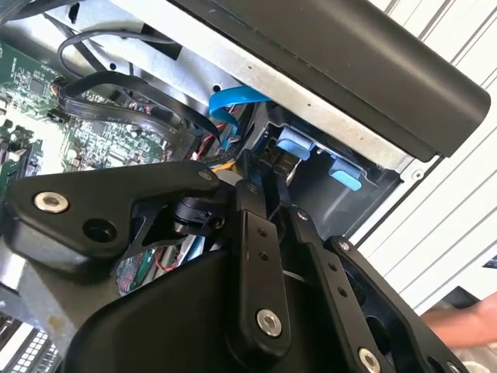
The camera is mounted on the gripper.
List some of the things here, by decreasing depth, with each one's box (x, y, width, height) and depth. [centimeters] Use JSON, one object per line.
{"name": "green circuit board", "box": [61, 120, 106, 51], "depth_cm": 29.6}
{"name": "green circuit board", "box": [0, 121, 43, 75], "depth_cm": 29.1}
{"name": "green circuit board", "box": [0, 40, 61, 79], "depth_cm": 27.1}
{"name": "black cable", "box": [57, 30, 119, 48], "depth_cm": 17.6}
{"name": "blue plastic latch", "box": [328, 157, 34, 34], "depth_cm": 14.6}
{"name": "blue plastic latch", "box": [276, 127, 38, 34], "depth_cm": 14.2}
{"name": "blue cable", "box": [209, 86, 61, 47], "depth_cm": 14.1}
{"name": "black cable", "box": [58, 71, 162, 69], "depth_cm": 11.8}

